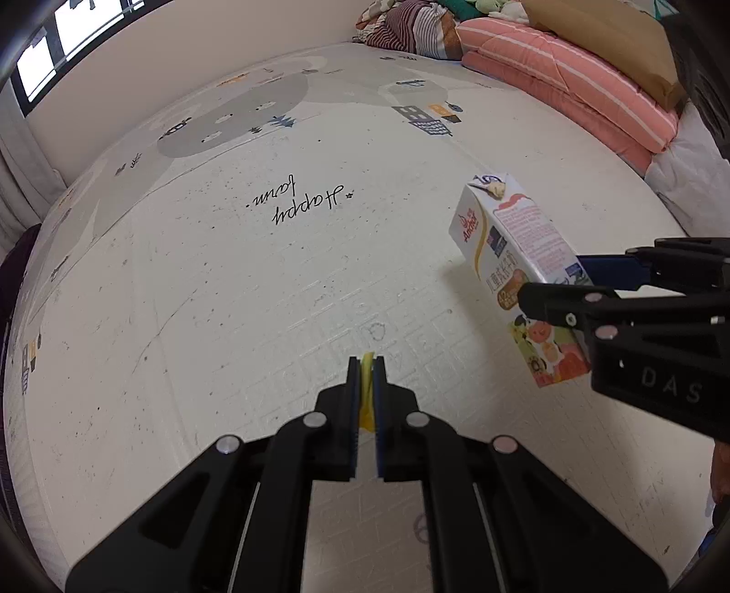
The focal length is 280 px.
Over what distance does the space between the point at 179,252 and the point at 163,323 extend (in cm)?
8.1

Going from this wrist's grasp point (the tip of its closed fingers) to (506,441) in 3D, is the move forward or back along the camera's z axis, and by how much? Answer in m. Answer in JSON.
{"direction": "back", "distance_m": 0.073}

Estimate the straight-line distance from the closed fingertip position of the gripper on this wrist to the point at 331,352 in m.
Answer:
0.070

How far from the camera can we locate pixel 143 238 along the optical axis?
0.858ft

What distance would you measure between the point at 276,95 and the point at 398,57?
0.413m

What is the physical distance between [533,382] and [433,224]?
0.160 m

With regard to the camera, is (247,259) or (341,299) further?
(247,259)

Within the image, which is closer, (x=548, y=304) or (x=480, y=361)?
(x=548, y=304)

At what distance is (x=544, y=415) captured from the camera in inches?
6.34

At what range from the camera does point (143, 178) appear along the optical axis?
0.362 metres

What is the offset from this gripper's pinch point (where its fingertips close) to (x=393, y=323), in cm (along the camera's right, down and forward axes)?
(2.0, -1.5, 7.3)

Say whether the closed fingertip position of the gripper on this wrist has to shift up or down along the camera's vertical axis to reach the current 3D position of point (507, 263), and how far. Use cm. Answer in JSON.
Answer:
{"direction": "up", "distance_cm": 5.2}

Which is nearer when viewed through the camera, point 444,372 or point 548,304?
point 548,304

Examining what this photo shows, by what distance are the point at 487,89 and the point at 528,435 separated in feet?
2.049

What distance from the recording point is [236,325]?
208 millimetres

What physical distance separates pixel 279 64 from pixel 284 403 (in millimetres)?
1038

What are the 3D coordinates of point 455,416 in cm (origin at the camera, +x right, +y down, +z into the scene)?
(5.9, 8.0, 16.8)

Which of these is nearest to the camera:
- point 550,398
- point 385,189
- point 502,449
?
point 502,449

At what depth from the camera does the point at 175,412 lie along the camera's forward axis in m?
0.173

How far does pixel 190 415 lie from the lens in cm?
17.3

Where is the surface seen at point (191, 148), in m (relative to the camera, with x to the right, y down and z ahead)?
(-0.317, -0.268, 0.382)

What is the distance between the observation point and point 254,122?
1.292 feet

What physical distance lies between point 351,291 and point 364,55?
33.18 inches

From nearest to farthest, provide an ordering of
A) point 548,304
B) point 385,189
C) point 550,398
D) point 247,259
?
point 548,304 < point 550,398 < point 247,259 < point 385,189

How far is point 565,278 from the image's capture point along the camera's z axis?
11.1 cm

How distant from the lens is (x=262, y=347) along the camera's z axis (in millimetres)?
199

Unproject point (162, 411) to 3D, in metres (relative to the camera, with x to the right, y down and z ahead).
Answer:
(-0.170, 0.096, 0.172)
